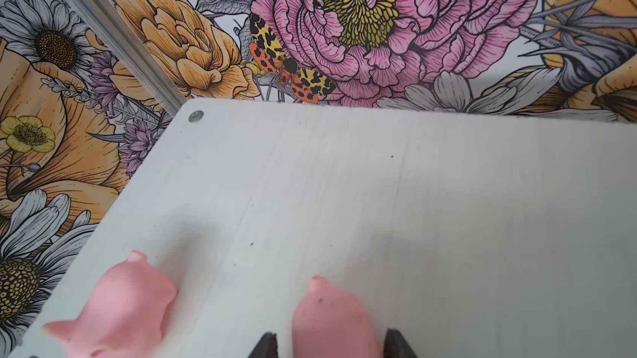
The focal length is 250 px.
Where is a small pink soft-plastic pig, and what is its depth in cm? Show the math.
Location: (113, 335)
Edges: (92, 292), (147, 356)
Size in the image = sqrt((147 - 92)^2 + (356 - 292)^2) = 84 px
Physical size ≈ 3.4 cm
Distance = focal length * physical size / size in the image = 250 * 3.4 / 84 = 10.1 cm
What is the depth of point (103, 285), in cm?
10.8
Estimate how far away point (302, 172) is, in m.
0.15
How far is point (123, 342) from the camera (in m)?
0.10
